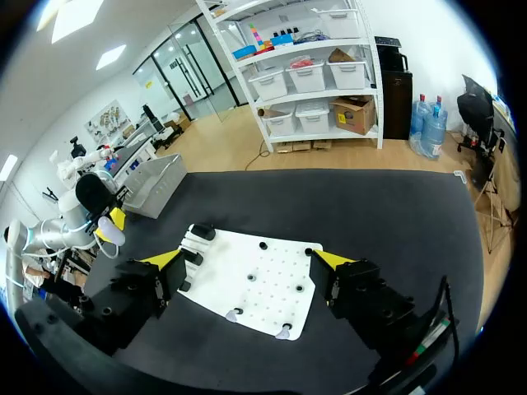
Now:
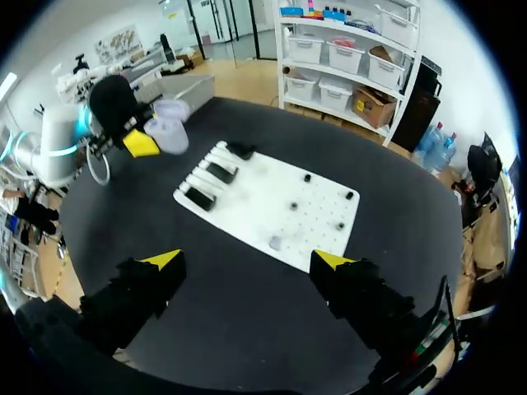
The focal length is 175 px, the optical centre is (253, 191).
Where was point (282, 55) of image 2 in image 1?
[252, 99]
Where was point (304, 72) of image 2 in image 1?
[278, 107]
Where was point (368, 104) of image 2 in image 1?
[348, 114]
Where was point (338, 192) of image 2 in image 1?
[297, 251]
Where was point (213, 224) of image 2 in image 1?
[192, 300]
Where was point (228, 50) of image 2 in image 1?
[209, 106]
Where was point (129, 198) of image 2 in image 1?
hidden
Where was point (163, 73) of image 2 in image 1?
[156, 144]
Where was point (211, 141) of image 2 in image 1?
[185, 224]
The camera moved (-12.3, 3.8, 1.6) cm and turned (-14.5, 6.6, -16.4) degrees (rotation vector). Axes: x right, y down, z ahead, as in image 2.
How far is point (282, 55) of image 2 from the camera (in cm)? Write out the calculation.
In image 1: (252, 99)
Lens distortion: too large to triangulate
Estimated depth ≈ 116.2 cm
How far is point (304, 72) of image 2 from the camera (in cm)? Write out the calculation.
In image 1: (278, 107)
Lens distortion: too large to triangulate
Estimated depth ≈ 137.0 cm
